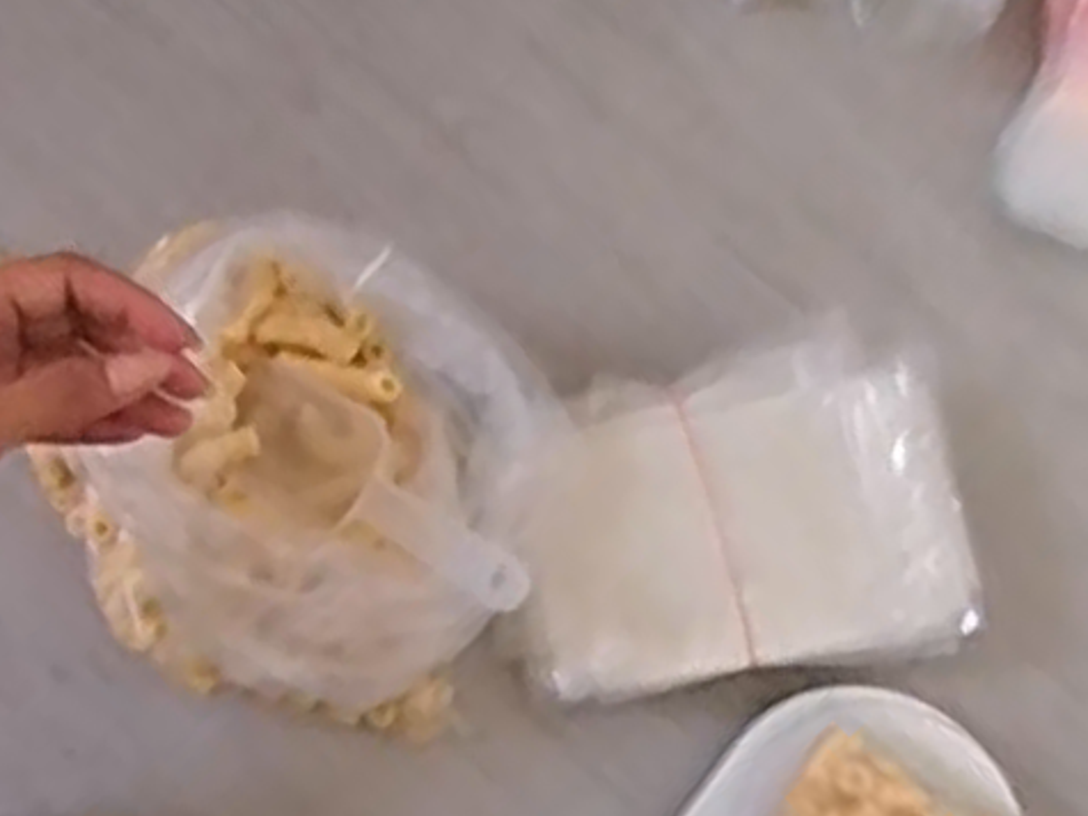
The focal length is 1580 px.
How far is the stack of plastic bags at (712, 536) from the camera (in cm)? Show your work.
Endpoints: (501, 623), (973, 557)
Real size ≈ 19.8 cm
Size in the image = √((973 − 501)² + (623 − 557)²) = 477 px
Depth = focal length × real size ÷ size in the image = 1580 × 19.8 ÷ 477 = 65.6 cm
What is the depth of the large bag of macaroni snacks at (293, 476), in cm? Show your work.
Endpoints: (30, 454), (448, 691)
Real size ≈ 18.9 cm
Size in the image = √((448 − 30)² + (691 − 454)²) = 481 px
Depth = focal length × real size ÷ size in the image = 1580 × 18.9 ÷ 481 = 62.1 cm
